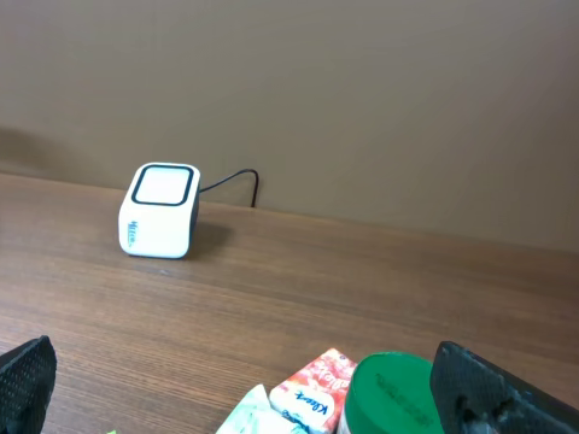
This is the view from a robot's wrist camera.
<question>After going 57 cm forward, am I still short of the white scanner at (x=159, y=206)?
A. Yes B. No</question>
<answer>B</answer>
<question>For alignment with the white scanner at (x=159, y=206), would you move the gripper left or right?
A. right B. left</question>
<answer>B</answer>
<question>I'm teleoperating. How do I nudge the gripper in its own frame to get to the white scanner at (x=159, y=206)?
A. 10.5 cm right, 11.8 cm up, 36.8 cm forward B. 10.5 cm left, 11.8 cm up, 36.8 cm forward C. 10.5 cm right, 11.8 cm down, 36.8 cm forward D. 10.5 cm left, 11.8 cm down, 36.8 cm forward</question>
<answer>D</answer>
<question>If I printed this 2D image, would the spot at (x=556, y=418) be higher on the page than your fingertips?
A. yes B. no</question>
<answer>B</answer>
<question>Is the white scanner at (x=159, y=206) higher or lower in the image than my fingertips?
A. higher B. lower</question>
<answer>A</answer>
